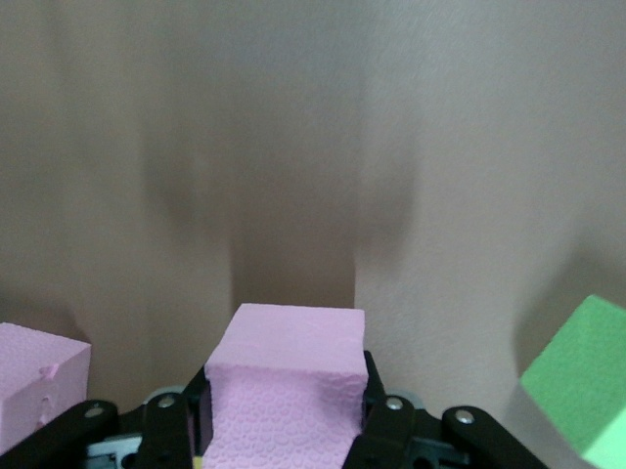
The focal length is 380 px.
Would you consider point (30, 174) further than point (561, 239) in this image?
Yes

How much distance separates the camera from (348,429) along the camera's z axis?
0.405ft

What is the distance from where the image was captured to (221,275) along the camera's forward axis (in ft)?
0.71

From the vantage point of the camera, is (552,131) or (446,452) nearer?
(446,452)

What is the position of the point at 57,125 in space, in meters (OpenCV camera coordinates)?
(-0.146, -0.064, 0.211)

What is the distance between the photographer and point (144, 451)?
8.6 cm

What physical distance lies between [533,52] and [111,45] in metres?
0.22

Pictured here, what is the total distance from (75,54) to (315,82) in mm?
132

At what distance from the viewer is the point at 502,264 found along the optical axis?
0.20m

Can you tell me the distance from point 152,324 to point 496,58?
23.7 cm

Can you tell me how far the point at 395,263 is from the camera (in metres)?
0.21

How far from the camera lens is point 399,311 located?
0.21 meters

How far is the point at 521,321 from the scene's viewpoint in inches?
8.06

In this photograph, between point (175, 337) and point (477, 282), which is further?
point (175, 337)

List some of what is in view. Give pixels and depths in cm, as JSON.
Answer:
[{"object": "pink block", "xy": [284, 391], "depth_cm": 12.3}]

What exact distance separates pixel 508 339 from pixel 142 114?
0.23 m

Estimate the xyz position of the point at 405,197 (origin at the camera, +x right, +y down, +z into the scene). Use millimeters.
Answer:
(47, -22, 200)

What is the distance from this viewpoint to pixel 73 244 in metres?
0.22
